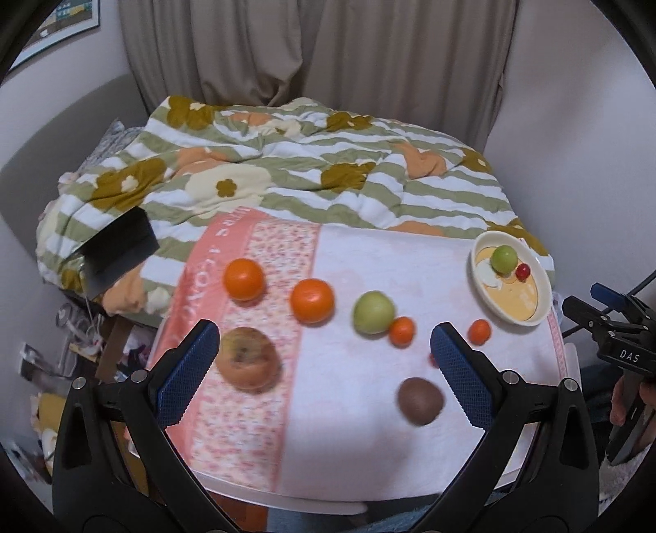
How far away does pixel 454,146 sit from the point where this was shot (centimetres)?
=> ~104cm
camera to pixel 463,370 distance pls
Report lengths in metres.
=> ~0.07m
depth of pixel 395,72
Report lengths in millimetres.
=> ~1058mm
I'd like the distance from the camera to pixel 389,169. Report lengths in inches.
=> ~31in
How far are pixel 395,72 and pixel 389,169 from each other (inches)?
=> ~29in
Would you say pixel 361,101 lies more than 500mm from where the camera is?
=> Yes
